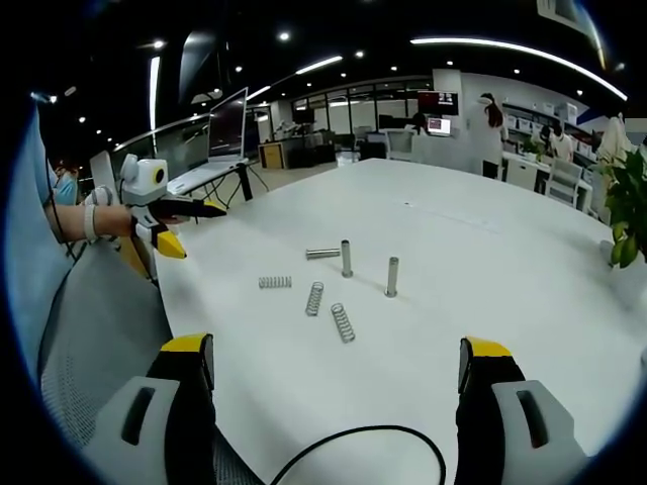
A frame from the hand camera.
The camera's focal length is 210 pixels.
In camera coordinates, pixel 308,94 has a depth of 501 cm.
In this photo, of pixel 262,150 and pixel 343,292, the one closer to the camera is pixel 343,292.
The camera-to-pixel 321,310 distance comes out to 27 cm.
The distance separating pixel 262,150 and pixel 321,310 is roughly 547 cm.
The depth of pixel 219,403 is 16 cm.
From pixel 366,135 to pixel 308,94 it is 233 cm.
